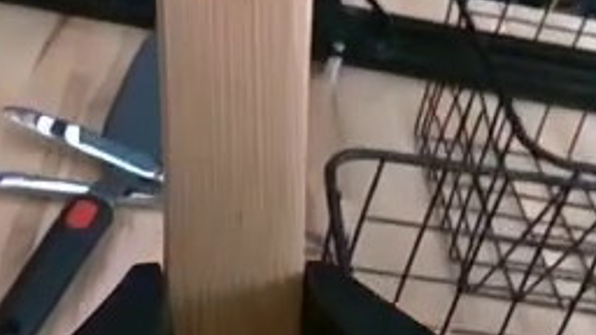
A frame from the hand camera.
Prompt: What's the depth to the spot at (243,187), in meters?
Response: approximately 0.09 meters

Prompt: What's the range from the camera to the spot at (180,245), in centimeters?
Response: approximately 9 centimeters

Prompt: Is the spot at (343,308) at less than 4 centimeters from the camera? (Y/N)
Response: N

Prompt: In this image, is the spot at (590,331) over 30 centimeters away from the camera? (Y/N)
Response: Y

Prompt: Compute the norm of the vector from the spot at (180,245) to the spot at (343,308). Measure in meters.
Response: approximately 0.02 meters

